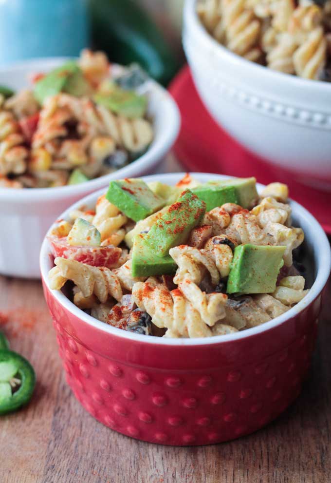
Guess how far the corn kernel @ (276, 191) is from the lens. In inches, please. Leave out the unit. 14.9
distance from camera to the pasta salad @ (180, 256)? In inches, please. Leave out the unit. 13.3
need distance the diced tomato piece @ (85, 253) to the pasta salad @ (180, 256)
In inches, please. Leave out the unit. 1.4
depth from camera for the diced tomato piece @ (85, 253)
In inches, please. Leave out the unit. 13.8
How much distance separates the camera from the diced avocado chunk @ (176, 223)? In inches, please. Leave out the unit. 13.6
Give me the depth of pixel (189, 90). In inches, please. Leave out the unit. 20.8
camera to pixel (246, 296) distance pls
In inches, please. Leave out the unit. 13.5
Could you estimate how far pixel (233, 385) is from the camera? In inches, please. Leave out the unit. 13.3
